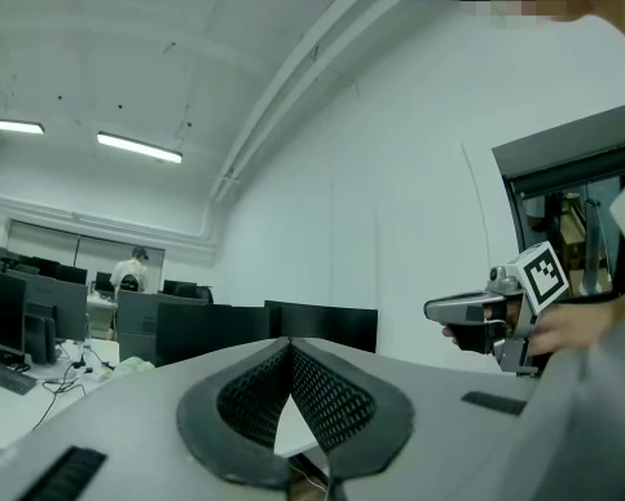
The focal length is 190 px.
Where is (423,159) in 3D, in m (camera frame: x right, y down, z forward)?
(0.527, -0.414, 0.809)

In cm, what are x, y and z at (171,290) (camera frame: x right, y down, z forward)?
(-240.4, 72.1, 281.9)

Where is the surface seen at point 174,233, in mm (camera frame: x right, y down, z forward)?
(-2424, -284, 2916)

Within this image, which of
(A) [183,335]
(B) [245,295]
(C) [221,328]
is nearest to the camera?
(A) [183,335]

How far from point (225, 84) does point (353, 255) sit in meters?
2.38

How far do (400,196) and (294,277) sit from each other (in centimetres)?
93.8

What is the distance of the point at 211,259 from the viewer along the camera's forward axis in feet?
11.96

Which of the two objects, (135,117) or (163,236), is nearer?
(135,117)

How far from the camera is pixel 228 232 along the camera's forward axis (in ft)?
11.21

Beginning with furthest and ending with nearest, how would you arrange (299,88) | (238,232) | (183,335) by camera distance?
1. (238,232)
2. (299,88)
3. (183,335)

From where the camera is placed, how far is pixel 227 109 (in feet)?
6.68

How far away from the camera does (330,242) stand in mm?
1229

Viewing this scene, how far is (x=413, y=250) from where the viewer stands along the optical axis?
815 millimetres

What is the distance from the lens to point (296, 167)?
5.662 ft

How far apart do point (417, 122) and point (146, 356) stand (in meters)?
1.77

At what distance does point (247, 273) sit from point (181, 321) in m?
1.59

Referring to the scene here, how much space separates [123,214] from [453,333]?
161.99 inches

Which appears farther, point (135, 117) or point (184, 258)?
point (184, 258)

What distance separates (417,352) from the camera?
717mm

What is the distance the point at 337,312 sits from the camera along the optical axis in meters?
0.91

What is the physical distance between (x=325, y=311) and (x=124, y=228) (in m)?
3.65

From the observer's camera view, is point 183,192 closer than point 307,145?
No

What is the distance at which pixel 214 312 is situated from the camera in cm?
81.4
